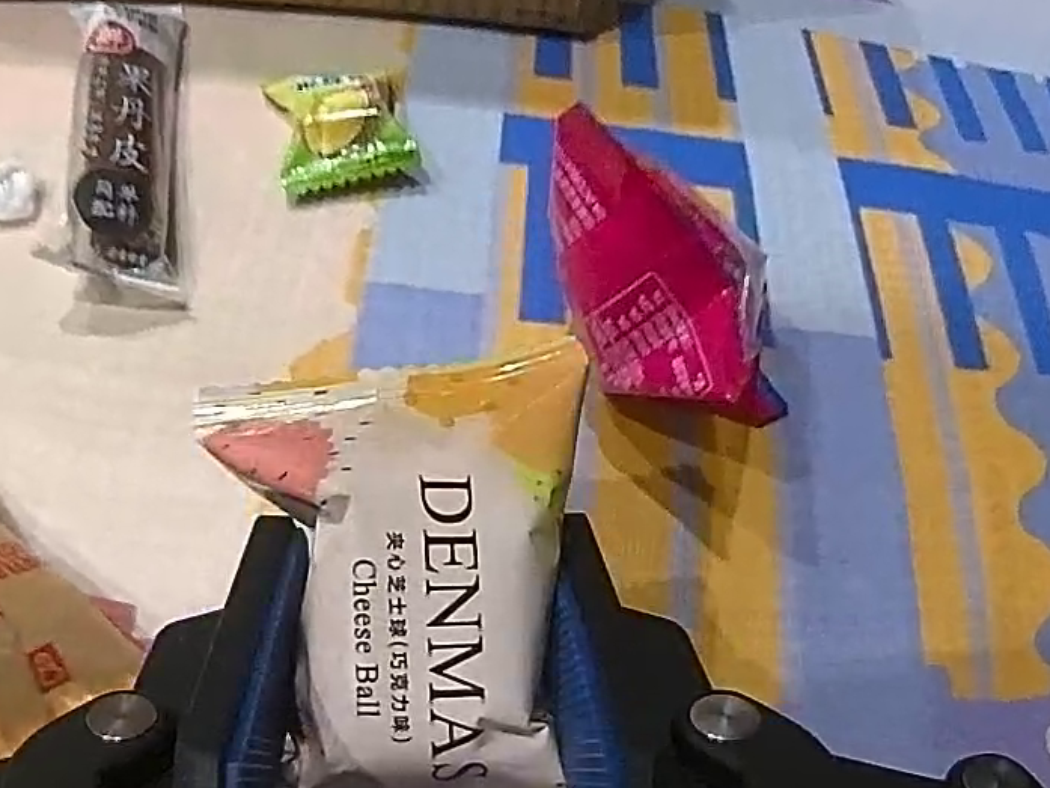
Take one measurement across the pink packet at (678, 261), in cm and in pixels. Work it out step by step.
Actual span ≈ 3.2 cm
Edge pixels: (560, 282), (749, 249)
Span in pixels = √((749 - 560)² + (282 - 249)²) = 192 px
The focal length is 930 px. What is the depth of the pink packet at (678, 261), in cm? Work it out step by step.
Depth = focal length · actual span / span in pixels = 930 · 3.2 / 192 = 15.5 cm
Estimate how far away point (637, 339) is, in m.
0.150
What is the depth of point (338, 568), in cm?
9.7
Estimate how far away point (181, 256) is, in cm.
19.8
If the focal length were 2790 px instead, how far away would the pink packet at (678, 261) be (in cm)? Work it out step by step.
Depth = focal length · actual span / span in pixels = 2790 · 3.2 / 192 = 46.5 cm
